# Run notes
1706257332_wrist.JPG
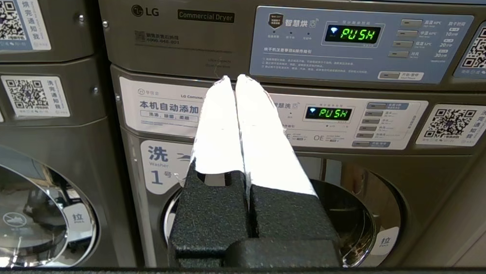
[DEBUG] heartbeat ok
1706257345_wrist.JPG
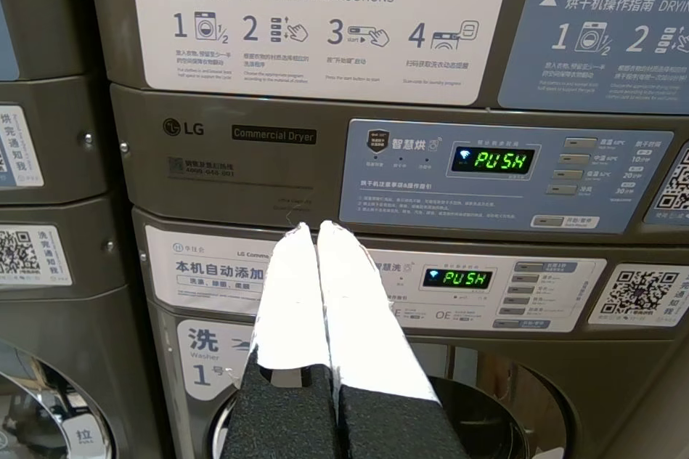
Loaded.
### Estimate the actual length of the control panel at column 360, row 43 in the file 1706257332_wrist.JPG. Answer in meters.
about 0.281 metres

